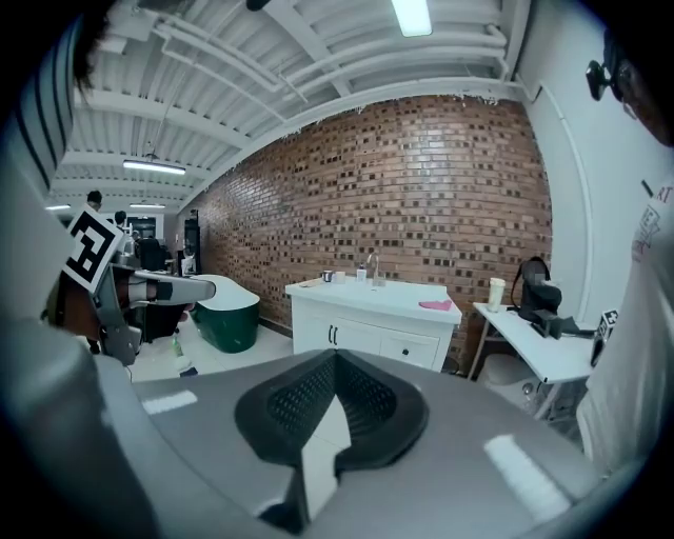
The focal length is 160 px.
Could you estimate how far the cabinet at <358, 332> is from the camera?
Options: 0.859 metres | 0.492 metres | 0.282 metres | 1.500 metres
0.859 metres
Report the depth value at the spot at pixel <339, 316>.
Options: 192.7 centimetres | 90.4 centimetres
90.4 centimetres
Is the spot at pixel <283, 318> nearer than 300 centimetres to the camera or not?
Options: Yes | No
Yes
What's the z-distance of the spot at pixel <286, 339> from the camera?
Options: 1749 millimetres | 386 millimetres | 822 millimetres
1749 millimetres
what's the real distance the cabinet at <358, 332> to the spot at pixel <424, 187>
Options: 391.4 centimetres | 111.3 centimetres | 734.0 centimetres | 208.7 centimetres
111.3 centimetres
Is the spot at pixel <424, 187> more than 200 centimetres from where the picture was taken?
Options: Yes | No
No
